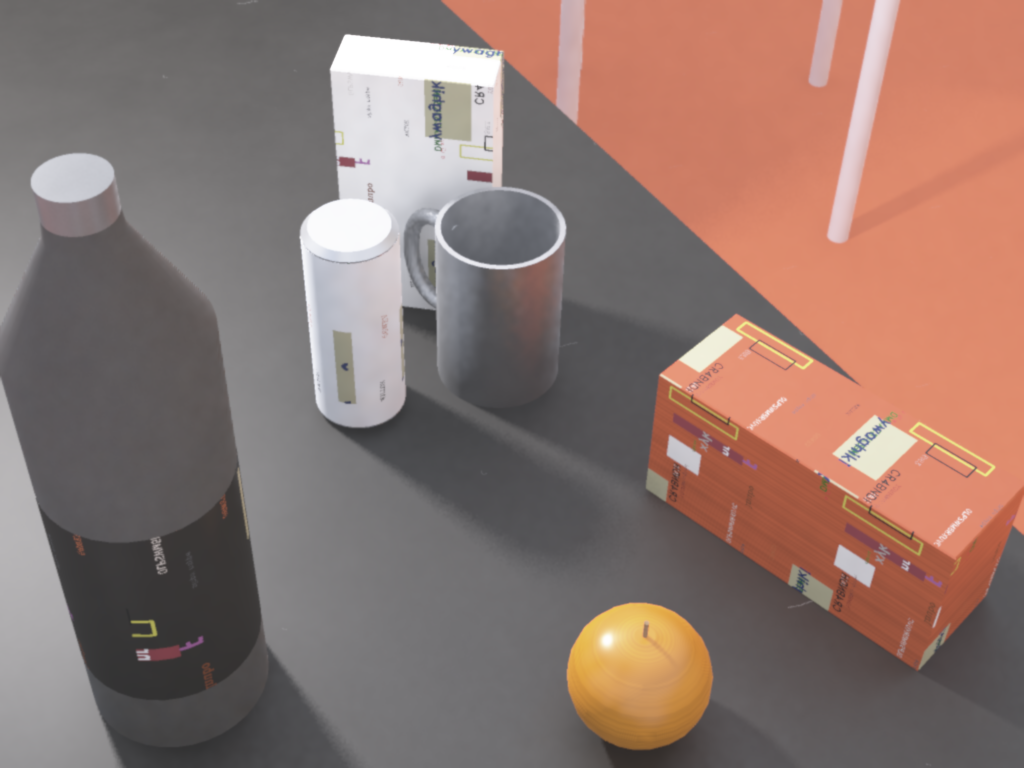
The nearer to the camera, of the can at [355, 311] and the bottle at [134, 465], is the bottle.
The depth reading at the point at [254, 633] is 29.6 in.
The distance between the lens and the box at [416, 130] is 35.3 in.
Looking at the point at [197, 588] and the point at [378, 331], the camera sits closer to the point at [197, 588].
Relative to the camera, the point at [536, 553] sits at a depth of 33.5 in.
